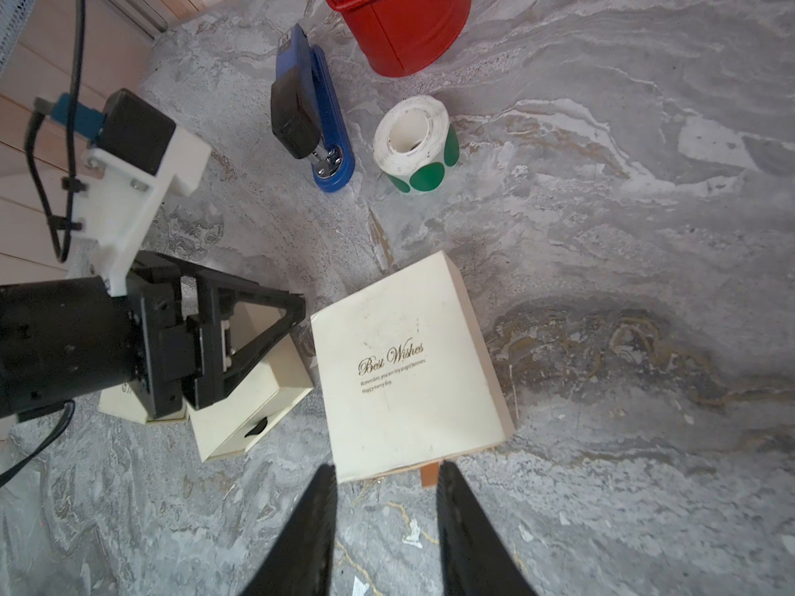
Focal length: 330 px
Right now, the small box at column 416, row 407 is 3.0 inches from the gripper tips.
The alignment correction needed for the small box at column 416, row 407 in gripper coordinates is 0.5 inches to the right and 1.4 inches down.
